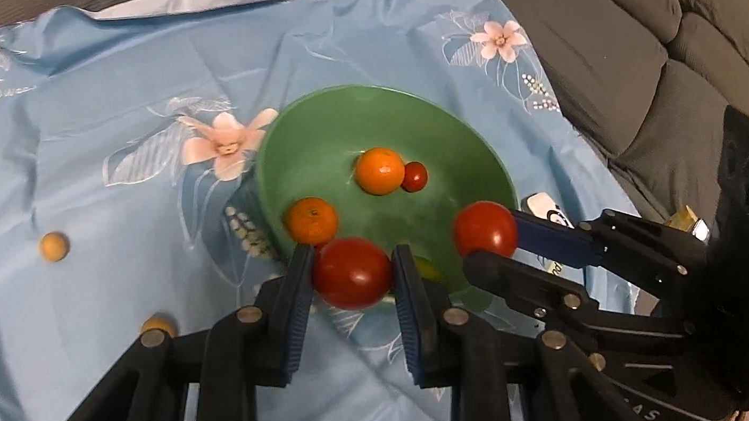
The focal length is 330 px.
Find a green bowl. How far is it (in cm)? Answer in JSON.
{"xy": [310, 149], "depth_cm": 28.8}
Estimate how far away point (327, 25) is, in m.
0.472
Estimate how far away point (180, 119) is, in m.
0.268
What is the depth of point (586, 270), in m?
0.318
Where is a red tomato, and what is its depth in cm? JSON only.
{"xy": [351, 271], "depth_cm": 10.2}
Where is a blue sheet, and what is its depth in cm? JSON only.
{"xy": [100, 142], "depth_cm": 25.4}
